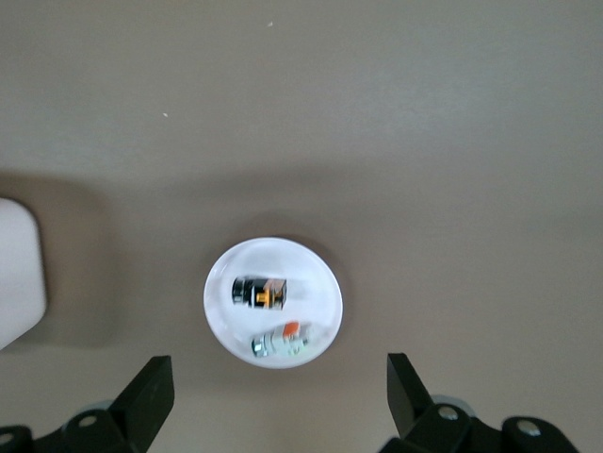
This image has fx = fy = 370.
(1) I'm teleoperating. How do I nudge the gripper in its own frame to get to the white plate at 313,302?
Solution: right by 2.7 centimetres, down by 7.7 centimetres, forward by 31.6 centimetres
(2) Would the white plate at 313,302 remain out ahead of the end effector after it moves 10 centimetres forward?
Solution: yes
